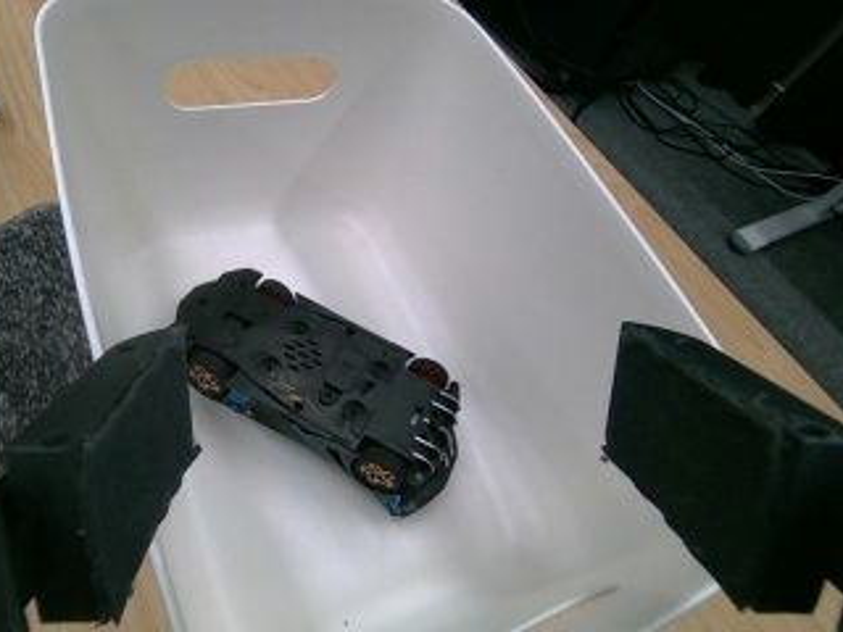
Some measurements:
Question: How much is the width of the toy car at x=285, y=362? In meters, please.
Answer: about 0.062m

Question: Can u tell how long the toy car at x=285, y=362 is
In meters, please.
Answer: about 0.150m

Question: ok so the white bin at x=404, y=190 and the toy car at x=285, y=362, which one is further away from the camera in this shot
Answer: the white bin

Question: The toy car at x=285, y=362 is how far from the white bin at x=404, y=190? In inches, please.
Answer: about 5.2in

